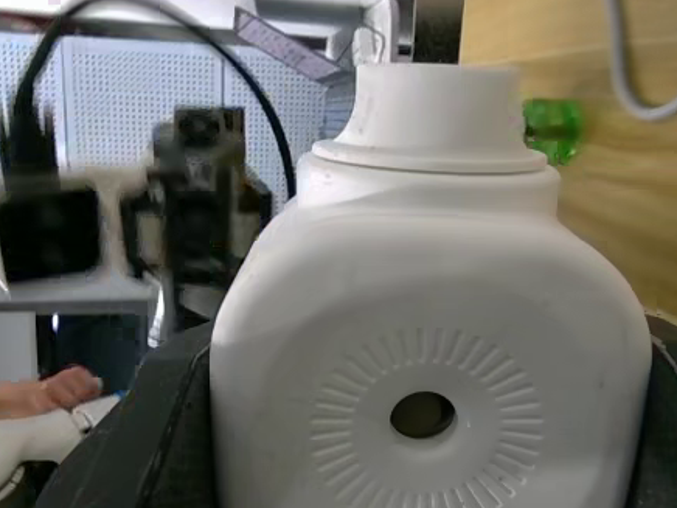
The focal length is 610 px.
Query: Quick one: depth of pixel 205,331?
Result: 3.6 in
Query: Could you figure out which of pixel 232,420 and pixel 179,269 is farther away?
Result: Pixel 179,269
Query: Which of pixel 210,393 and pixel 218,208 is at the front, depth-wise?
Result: Pixel 210,393
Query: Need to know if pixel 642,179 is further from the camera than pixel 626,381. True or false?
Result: True
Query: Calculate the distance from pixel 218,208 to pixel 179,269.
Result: 1.2 in
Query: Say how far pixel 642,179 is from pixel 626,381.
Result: 12.8 in
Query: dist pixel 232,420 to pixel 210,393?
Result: 0.2 in
